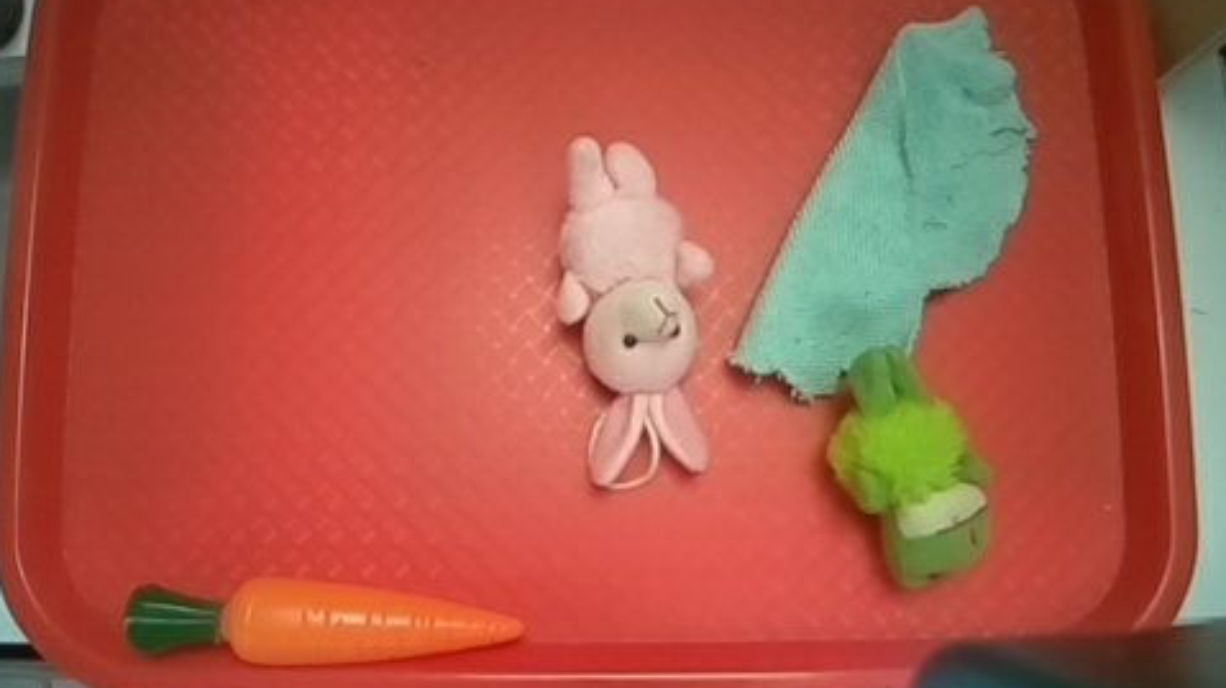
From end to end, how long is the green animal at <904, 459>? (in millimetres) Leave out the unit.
74

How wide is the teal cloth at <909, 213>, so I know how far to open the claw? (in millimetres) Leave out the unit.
69

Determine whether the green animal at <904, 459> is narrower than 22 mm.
Nope.

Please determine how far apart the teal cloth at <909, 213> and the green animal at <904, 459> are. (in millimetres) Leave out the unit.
91

